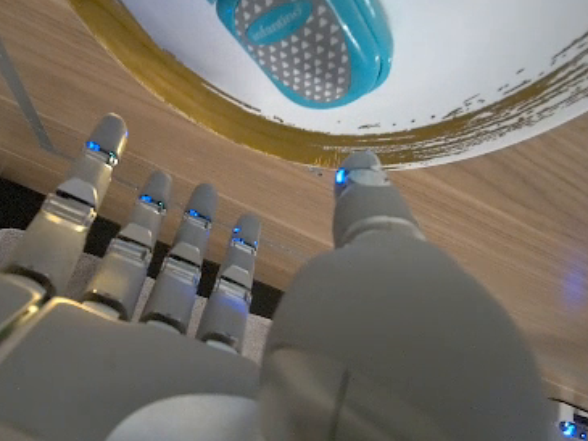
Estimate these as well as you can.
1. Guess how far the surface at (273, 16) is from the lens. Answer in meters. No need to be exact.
0.14 m
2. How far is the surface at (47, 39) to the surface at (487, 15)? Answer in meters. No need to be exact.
0.26 m
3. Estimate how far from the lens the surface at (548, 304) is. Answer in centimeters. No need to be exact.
43 cm
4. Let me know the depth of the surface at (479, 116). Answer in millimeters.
205 mm
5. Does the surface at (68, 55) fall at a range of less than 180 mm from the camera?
no
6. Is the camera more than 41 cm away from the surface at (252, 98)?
no
